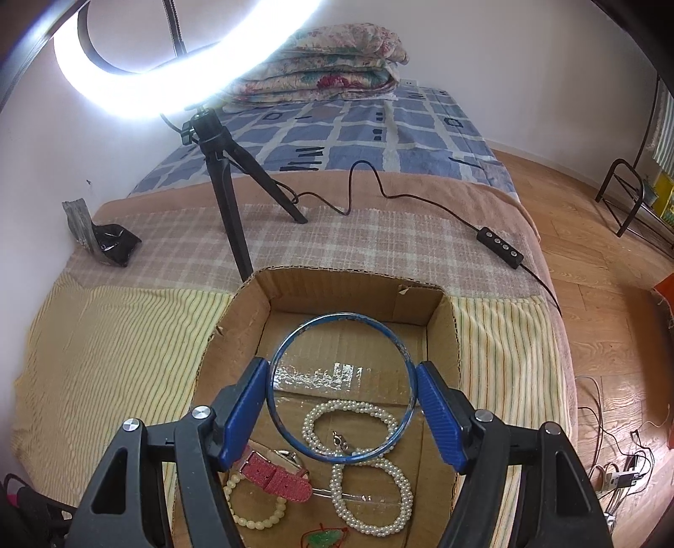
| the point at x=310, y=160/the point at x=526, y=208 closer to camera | the point at x=310, y=160 |
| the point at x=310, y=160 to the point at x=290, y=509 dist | 54.7 cm |
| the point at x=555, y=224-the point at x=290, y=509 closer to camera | the point at x=290, y=509 |
